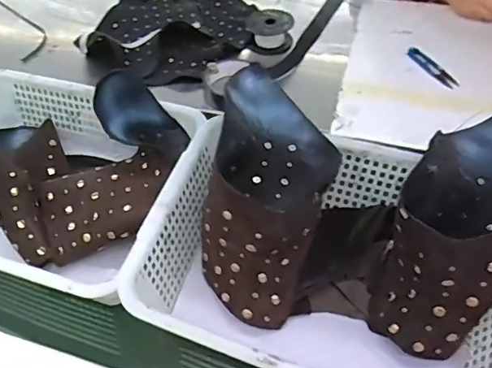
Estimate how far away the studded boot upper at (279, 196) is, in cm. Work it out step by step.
Opposite edges: (285, 91), (242, 321)
Real size ~ 27.2 cm
Apparent size = sqrt((285 - 242)**2 + (321 - 91)**2) = 234 px
Focal length ~ 490 px
Distance = focal length * real size / apparent size = 490 * 27.2 / 234 = 57.0 cm
